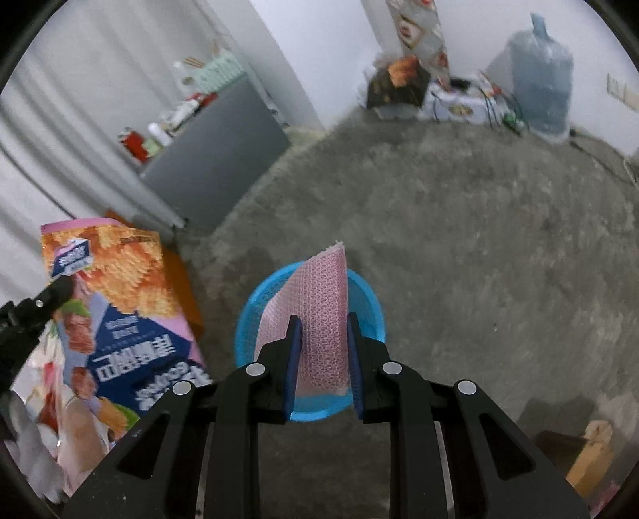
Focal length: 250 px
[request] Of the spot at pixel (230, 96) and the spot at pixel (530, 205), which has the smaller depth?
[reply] The spot at pixel (530, 205)
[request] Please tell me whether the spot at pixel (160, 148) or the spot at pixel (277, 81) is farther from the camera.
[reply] The spot at pixel (277, 81)
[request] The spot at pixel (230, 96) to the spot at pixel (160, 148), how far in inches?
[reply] Approx. 12.7 inches
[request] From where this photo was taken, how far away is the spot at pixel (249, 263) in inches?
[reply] Approx. 30.7 inches
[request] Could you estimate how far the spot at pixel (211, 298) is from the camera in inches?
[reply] Approx. 30.7 inches
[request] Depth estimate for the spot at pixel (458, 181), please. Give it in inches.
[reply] Approx. 24.2 inches
